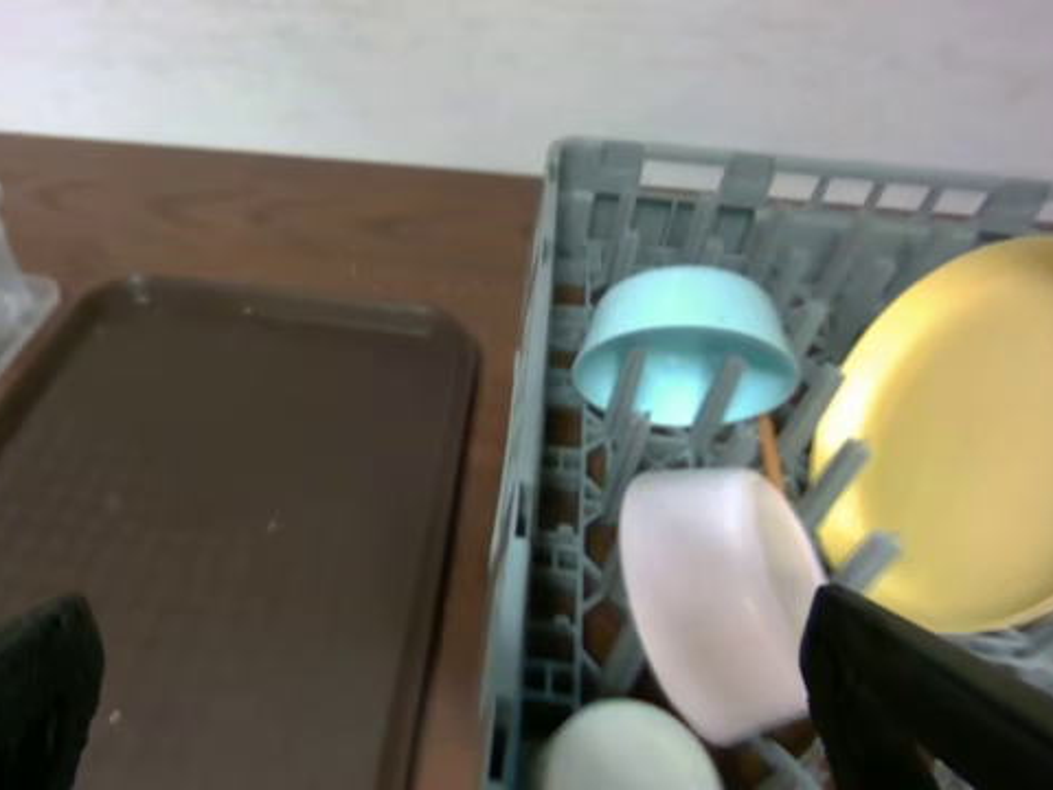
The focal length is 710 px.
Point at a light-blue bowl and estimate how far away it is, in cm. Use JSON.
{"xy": [694, 314], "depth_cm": 34.6}
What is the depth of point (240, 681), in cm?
34.8
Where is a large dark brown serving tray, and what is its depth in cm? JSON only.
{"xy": [216, 483], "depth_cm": 42.8}
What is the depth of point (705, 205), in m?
0.53
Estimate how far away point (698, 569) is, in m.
0.28
